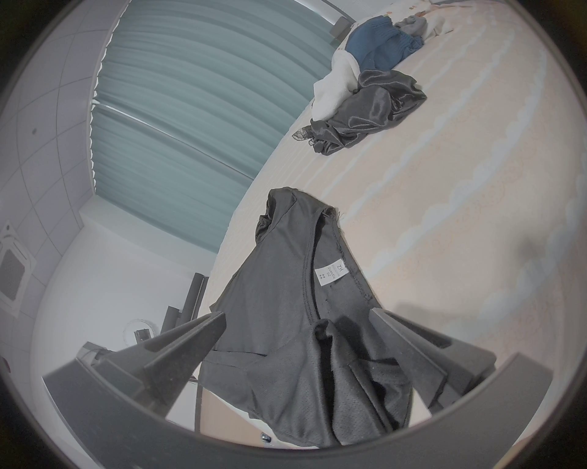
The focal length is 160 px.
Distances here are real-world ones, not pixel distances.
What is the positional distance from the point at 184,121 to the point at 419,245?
1.971m

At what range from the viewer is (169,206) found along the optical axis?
6.014ft

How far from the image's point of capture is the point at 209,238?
7.701 ft

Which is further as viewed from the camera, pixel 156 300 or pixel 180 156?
pixel 156 300

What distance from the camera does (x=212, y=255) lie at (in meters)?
2.486

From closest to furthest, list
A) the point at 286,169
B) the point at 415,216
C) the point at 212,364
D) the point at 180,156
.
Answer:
the point at 415,216 → the point at 212,364 → the point at 286,169 → the point at 180,156

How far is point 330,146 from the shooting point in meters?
0.279

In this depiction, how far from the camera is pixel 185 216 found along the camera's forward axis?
1.991 metres

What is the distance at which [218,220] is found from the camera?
2123mm

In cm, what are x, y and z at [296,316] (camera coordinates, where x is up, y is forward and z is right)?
(-9.7, 17.6, 0.3)

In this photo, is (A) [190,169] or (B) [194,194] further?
(B) [194,194]

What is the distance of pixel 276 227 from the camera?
344 mm

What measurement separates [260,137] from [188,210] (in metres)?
1.398

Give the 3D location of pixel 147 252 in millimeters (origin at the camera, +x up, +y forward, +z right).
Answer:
(-263, 1810, -2149)

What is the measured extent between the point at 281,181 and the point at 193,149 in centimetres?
157.8

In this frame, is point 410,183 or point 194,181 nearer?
point 410,183

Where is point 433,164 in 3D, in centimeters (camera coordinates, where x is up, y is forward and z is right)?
(6.4, 10.7, 12.8)

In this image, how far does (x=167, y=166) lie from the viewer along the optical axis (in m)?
1.454

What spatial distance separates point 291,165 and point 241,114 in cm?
126.6

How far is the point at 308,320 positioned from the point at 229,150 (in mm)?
1791

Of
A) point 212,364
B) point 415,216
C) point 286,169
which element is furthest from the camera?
point 286,169

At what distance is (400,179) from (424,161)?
0.098 feet

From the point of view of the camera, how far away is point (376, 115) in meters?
0.173
